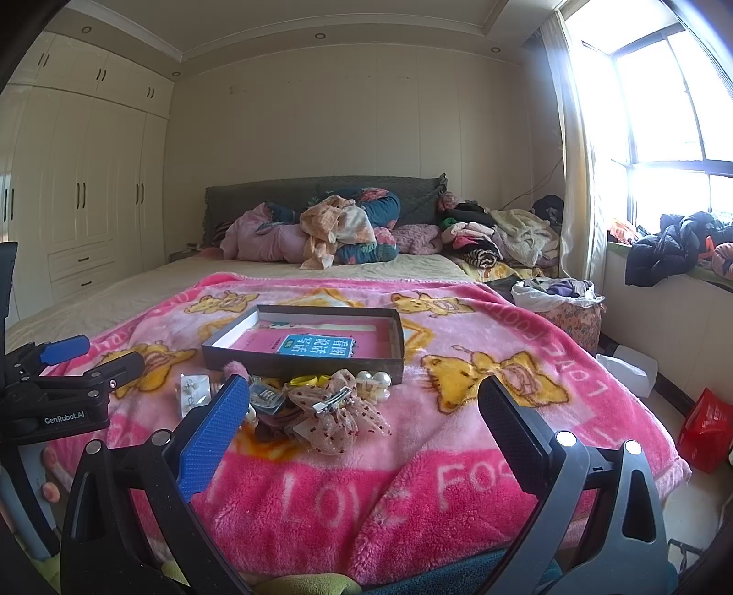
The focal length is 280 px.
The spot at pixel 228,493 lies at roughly 0.2 m from the camera.
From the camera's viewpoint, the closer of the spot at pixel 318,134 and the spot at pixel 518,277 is the spot at pixel 518,277.
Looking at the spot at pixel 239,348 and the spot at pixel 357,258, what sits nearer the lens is the spot at pixel 239,348.
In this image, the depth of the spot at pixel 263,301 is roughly 0.7 m.
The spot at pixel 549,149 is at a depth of 1.7 m.
